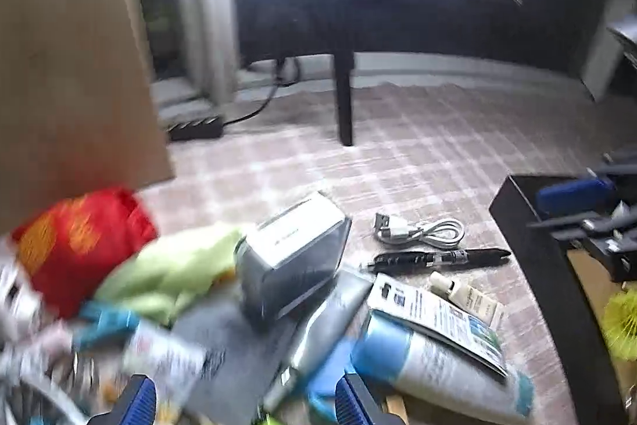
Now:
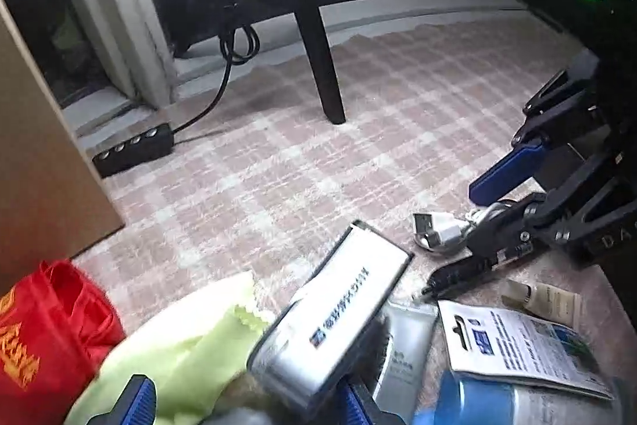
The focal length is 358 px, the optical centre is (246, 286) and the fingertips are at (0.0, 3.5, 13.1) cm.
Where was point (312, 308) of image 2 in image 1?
[276, 228]
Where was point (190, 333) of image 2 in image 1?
[201, 246]
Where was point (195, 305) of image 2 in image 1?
[211, 230]
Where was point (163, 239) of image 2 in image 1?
[199, 192]
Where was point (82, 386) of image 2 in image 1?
[122, 262]
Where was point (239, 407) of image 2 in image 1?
[220, 296]
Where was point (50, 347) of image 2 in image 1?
[109, 233]
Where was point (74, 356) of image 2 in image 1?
[122, 242]
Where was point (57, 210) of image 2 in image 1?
[130, 154]
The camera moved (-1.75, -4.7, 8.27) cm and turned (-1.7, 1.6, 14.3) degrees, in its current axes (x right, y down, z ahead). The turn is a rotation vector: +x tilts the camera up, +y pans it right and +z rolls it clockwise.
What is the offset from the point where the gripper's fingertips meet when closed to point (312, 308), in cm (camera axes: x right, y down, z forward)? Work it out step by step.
Match in image 1: (276, 228)
Lens distortion: small
With the camera's turn undone = (276, 228) rotated by (1.7, -1.6, -14.3) degrees = (250, 213)
Disparity in y = 213 - 308 = -95 px
Pixels from centre = 213 - 286 = -73 px
Depth = (focal length * move down - pixels from centre * move ahead) / disparity = (358 * (-4.7) - (-73) * 8.27) / (-95) = (-1682.6 - (-603.71)) / (-95) = -1078.89 / (-95) = 11.4 cm
Right of the camera = (x - centre x) * depth / focal length = (312 - 246) * 11.4 / 358 = 2.1 cm
Down from the camera = (y - centre y) * depth / focal length = (308 - 286) * 11.4 / 358 = 0.7 cm
From the fingertips = (right, down, depth) - fingertips = (2.1, 0.7, 11.4) - (0.0, 3.5, 13.1) = (2.1, -2.8, -1.7) cm
Is that point where the fingertips would close? no
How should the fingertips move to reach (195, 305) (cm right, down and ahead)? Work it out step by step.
Match in image 1: (211, 230)
Lens distortion: small
With the camera's turn undone = (211, 230) rotated by (1.7, -1.6, -14.3) degrees = (187, 231)
Disparity in y = 231 - 305 = -74 px
Pixels from centre = 231 - 286 = -55 px
Depth = (focal length * move down - pixels from centre * move ahead) / disparity = (358 * (-4.7) - (-55) * 8.27) / (-74) = (-1682.6 - (-454.85)) / (-74) = -1227.75 / (-74) = 16.6 cm
Right of the camera = (x - centre x) * depth / focal length = (195 - 246) * 16.6 / 358 = -2.4 cm
Down from the camera = (y - centre y) * depth / focal length = (305 - 286) * 16.6 / 358 = 0.9 cm
From the fingertips = (right, down, depth) - fingertips = (-2.4, 0.9, 16.6) - (0.0, 3.5, 13.1) = (-2.4, -2.6, 3.5) cm
Is that point where the fingertips would close? no
